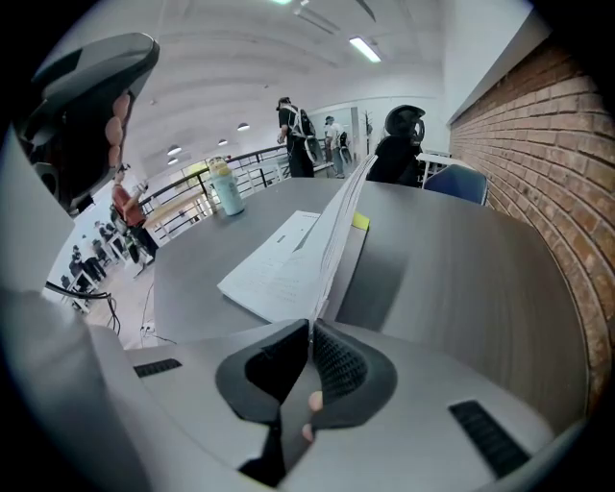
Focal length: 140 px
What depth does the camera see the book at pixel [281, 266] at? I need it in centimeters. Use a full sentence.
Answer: Seen from the camera, the book at pixel [281, 266] lies at a depth of 24.2 cm.
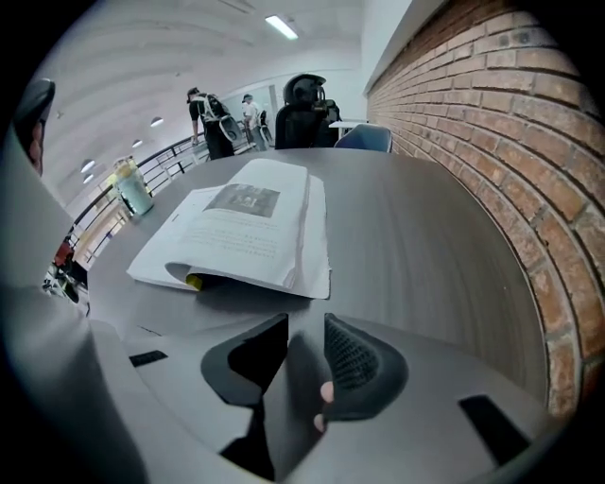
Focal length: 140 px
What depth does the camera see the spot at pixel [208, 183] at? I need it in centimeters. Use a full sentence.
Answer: Seen from the camera, the spot at pixel [208, 183] lies at a depth of 39.2 cm.
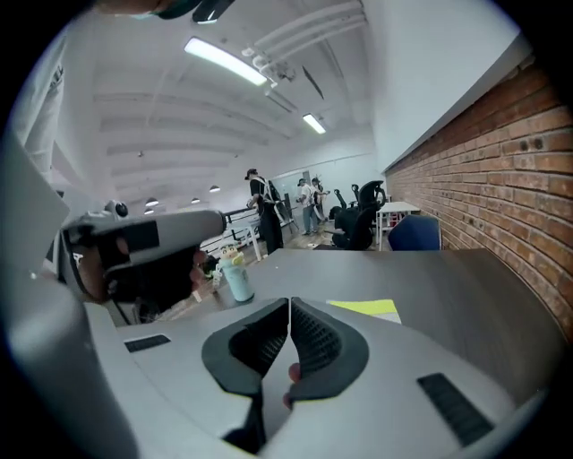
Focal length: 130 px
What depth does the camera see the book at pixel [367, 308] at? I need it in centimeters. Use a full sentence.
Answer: Seen from the camera, the book at pixel [367, 308] lies at a depth of 31.5 cm.
